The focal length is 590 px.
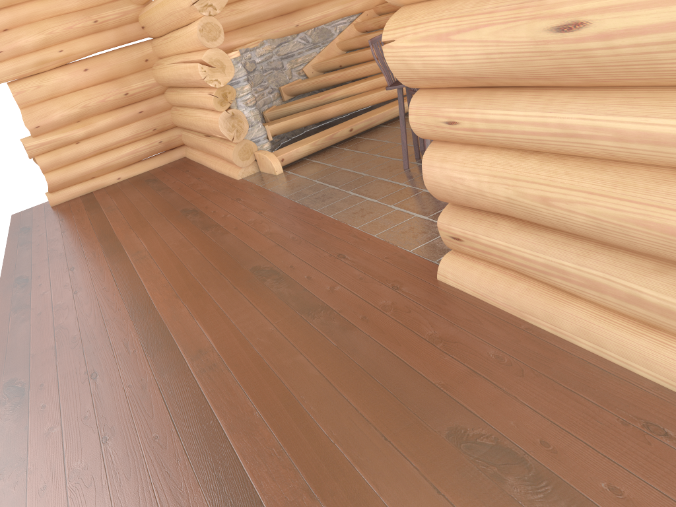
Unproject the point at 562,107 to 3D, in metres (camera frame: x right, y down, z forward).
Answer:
(0.93, -0.60, 2.42)

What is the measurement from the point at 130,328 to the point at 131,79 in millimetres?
6461

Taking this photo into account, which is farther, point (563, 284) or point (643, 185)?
point (563, 284)

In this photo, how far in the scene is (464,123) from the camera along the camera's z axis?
2.99 m

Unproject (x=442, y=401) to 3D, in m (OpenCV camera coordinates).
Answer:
(0.48, 0.68, 2.71)

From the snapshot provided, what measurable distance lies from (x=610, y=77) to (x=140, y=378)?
3.07m

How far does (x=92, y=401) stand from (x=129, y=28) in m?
7.61

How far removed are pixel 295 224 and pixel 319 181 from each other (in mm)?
1210

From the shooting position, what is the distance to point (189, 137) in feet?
31.9

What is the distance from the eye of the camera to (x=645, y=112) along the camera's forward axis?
209cm

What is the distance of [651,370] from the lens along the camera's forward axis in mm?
2449

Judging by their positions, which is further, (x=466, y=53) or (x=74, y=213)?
(x=74, y=213)

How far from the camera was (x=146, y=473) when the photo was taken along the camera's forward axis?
2.84 meters

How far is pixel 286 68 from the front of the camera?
8907mm

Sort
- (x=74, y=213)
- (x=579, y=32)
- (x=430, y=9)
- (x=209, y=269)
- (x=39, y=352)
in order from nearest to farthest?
(x=579, y=32) → (x=430, y=9) → (x=39, y=352) → (x=209, y=269) → (x=74, y=213)

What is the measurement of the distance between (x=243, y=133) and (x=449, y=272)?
455cm

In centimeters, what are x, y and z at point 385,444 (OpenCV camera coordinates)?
(21, 84, 256)

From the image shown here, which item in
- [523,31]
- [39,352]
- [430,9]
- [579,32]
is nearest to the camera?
[579,32]

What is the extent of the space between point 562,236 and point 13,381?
3.77 m

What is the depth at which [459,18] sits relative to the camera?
2.70 m

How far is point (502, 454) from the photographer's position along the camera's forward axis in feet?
7.64

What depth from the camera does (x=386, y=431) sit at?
2.63 m

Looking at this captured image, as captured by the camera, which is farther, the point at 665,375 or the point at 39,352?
the point at 39,352
